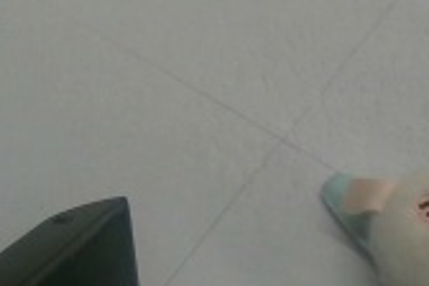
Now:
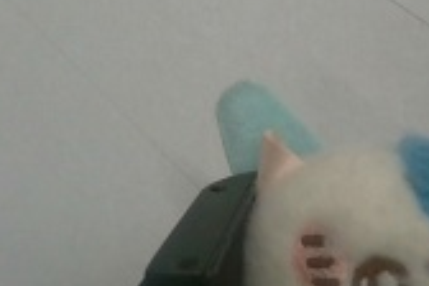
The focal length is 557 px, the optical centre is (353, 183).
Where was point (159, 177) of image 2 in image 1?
[139, 74]
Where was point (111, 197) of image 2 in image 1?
[102, 95]
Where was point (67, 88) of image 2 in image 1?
[56, 28]
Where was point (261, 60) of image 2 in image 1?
out of view
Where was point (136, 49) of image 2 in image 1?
out of view
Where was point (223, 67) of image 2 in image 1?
out of view
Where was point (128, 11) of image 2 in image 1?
out of view
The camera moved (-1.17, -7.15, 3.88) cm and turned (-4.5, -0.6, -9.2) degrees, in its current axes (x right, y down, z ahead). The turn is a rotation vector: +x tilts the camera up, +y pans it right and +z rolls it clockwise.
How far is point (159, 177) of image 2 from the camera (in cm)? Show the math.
In image 1: (139, 74)
Lens distortion: small
Corrected for the turn = (139, 74) rotated by (4.5, 0.6, 9.2) degrees = (165, -5)
Parallax in y = -5 - 177 = -182 px
Pixels from centre = -5 - 183 = -188 px
Depth = (focal length · move down - pixels from centre · move ahead) / parallax = (557 · (-7.15) - (-188) · 3.88) / (-182) = (-3982.55 - (-729.44)) / (-182) = -3253.11 / (-182) = 17.9 cm
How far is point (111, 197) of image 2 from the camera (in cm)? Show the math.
In image 1: (102, 95)
Lens distortion: small
Corrected for the turn = (102, 95) rotated by (4.5, 0.6, 9.2) degrees = (125, 11)
Parallax in y = 11 - 197 = -186 px
Pixels from centre = 11 - 183 = -172 px
Depth = (focal length · move down - pixels from centre · move ahead) / parallax = (557 · (-7.15) - (-172) · 3.88) / (-186) = (-3982.55 - (-667.36)) / (-186) = -3315.19 / (-186) = 17.8 cm
